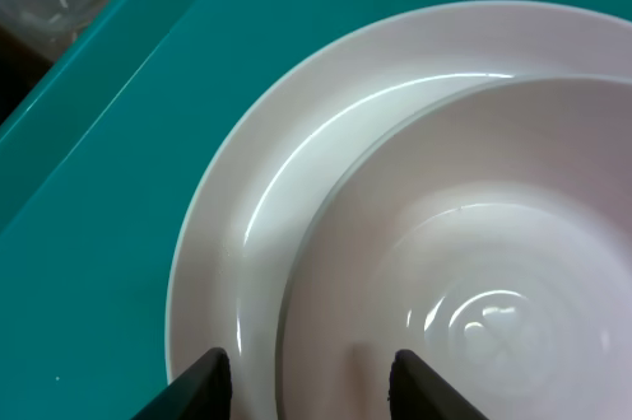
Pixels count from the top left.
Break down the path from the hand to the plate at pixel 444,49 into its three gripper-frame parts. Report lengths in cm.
right 4.3 centimeters, up 6.6 centimeters, forward 7.1 centimeters
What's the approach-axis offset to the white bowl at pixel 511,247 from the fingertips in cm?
4.2 centimeters
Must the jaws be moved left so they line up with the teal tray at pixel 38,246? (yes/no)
yes
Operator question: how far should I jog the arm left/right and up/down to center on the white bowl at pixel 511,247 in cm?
right 6.3 centimeters, up 1.0 centimeters
